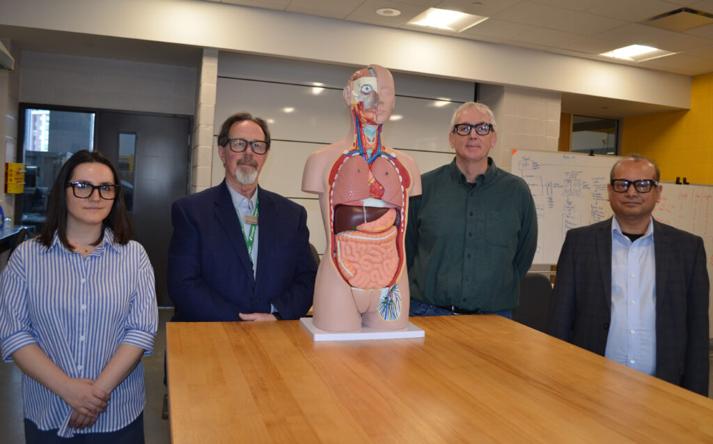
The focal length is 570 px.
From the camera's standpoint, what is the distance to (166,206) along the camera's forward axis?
19.9ft

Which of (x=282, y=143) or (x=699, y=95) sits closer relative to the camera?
(x=282, y=143)

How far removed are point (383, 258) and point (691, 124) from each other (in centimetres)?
664

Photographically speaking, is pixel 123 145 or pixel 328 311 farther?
pixel 123 145

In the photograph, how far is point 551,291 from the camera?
11.6 ft

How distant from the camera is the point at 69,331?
1631 mm

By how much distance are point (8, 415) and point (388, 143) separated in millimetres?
4116

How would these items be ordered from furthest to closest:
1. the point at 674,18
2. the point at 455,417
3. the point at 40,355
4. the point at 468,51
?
the point at 468,51
the point at 674,18
the point at 40,355
the point at 455,417

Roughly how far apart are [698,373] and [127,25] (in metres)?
4.57

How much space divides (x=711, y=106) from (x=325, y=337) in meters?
6.72

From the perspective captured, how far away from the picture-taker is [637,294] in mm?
2176

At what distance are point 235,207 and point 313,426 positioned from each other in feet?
4.00

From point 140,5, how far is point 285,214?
338 centimetres

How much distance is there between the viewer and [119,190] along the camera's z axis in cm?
177

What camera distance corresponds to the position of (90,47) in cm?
516

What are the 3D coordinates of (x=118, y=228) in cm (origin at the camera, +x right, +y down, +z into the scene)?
(-74, 2, 176)

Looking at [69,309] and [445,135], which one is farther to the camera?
[445,135]

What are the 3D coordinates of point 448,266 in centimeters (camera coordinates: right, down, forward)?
(36, 18, 225)

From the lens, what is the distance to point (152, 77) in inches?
230

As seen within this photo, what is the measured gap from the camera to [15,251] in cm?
163

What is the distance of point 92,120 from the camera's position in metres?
5.77

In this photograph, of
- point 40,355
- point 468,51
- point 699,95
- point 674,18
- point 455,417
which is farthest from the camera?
point 699,95

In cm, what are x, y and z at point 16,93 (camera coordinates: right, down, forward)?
(-324, -123, 538)
